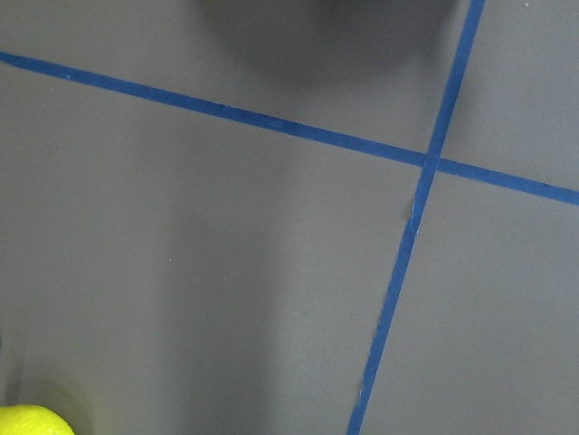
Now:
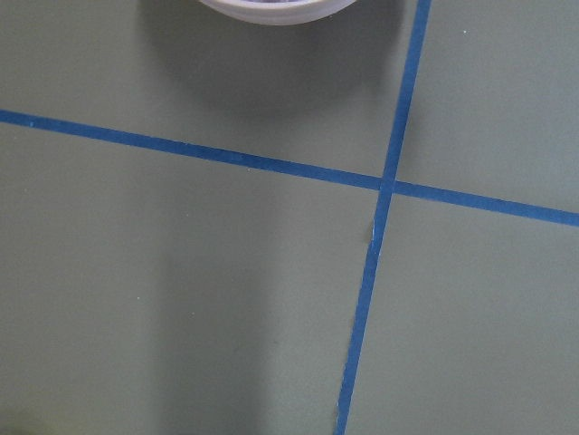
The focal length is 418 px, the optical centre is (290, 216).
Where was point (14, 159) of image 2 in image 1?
[50, 112]
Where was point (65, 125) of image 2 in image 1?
[103, 80]
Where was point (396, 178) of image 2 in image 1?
[441, 156]
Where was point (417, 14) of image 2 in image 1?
out of view
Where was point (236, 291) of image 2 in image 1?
[268, 260]
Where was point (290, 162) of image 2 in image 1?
[332, 132]
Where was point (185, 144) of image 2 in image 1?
[225, 107]
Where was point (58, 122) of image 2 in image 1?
[96, 76]
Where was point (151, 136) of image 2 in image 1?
[191, 96]
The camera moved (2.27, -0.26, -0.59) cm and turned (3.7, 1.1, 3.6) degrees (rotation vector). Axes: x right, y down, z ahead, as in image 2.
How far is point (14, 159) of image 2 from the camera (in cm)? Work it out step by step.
In image 1: (50, 112)
Lens distortion: small
Without the rotation = (50, 112) rotated by (-3.7, -1.1, -3.6) degrees = (37, 155)
Disparity in x = 37 - 14 = 23 px
Pixels from centre = 37 - 290 = -253 px
Depth = (focal length * move right - pixels from centre * move ahead) / disparity = (418 * 2.27 - (-253) * (-0.59)) / 23 = (948.86 - 149.27) / 23 = 799.59 / 23 = 34.8 cm
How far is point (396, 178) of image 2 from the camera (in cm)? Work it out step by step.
In image 1: (441, 156)
Lens distortion: small
Without the rotation = (441, 156) rotated by (-3.7, -1.1, -3.6) degrees = (428, 175)
Disparity in x = 428 - 396 = 32 px
Pixels from centre = 428 - 290 = 138 px
Depth = (focal length * move right - pixels from centre * move ahead) / disparity = (418 * 2.27 - 138 * (-0.59)) / 32 = (948.86 - (-81.42)) / 32 = 1030.28 / 32 = 32.2 cm
